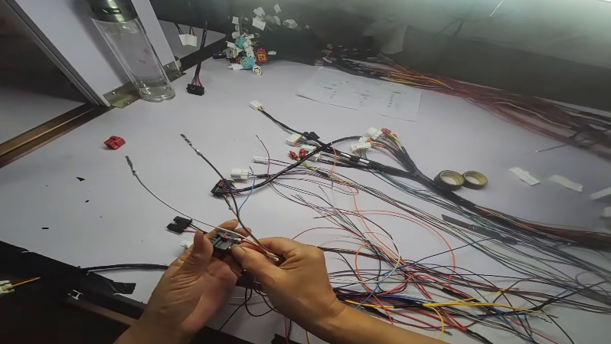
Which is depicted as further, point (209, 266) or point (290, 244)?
point (209, 266)

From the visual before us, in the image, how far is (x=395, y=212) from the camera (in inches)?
14.70

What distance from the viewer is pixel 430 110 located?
0.622 m

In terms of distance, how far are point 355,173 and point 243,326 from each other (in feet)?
1.104

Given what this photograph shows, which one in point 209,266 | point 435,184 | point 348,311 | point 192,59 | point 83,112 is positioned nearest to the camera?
point 348,311

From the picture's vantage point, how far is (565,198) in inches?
17.06

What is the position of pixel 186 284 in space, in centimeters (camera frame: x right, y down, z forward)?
(-10.7, 13.4, 20.1)

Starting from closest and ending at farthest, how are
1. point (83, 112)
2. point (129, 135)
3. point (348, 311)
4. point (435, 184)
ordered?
1. point (348, 311)
2. point (435, 184)
3. point (129, 135)
4. point (83, 112)

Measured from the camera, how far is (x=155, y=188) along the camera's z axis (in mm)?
392

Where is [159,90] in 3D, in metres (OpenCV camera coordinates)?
(-0.320, -0.230, 0.582)

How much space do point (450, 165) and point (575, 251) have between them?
0.858ft

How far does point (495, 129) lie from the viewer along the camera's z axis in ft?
1.877

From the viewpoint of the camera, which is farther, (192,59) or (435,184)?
(192,59)

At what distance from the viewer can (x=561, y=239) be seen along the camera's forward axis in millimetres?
358

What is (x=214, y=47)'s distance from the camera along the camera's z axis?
74.7 cm

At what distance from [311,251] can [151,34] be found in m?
0.728

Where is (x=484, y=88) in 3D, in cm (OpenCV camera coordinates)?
(50.0, -30.0, 72.0)

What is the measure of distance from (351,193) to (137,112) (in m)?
0.485

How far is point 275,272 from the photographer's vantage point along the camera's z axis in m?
0.201

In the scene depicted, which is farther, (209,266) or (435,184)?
(435,184)

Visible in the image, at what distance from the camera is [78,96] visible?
60.0 centimetres

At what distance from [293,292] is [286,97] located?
57.2 cm

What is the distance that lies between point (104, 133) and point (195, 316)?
0.472 metres
